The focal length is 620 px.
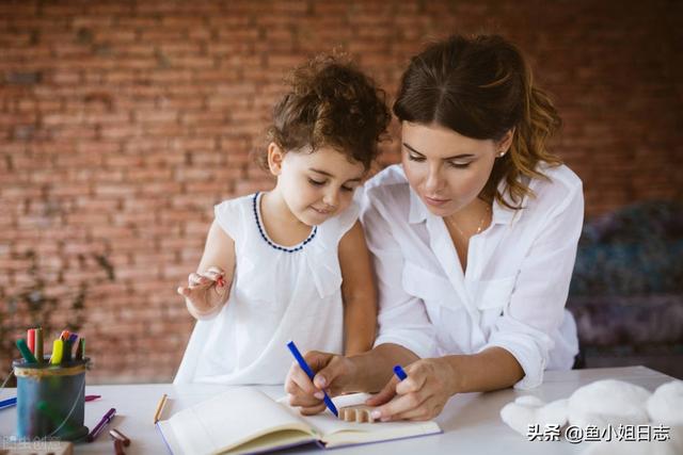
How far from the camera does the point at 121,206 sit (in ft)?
14.0

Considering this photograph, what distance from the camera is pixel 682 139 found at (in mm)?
4617

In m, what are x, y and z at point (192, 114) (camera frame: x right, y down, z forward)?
(-1.04, -0.79, 4.32)

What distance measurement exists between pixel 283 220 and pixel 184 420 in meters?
0.71

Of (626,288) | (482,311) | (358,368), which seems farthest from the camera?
(626,288)

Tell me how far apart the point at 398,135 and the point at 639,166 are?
12.1 ft

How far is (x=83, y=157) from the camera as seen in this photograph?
4254mm

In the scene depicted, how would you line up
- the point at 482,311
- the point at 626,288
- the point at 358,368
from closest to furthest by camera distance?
the point at 358,368
the point at 482,311
the point at 626,288

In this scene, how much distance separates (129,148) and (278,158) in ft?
10.0

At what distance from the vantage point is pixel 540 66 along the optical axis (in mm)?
4523

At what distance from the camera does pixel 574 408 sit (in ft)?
2.93

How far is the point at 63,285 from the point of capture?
14.0 feet

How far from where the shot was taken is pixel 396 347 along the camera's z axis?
1395 mm

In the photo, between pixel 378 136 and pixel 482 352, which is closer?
pixel 482 352

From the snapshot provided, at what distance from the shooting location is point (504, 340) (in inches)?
54.0

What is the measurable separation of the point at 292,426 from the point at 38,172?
13.0 ft

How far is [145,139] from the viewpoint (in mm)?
4281

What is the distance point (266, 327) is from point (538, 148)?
0.81m

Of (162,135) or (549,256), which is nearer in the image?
(549,256)

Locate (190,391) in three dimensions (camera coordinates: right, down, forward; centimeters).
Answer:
(-31, 33, 125)

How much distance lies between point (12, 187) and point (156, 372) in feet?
5.28

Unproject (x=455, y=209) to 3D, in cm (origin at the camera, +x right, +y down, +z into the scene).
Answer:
(26, -4, 141)

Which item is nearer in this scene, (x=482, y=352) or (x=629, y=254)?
(x=482, y=352)
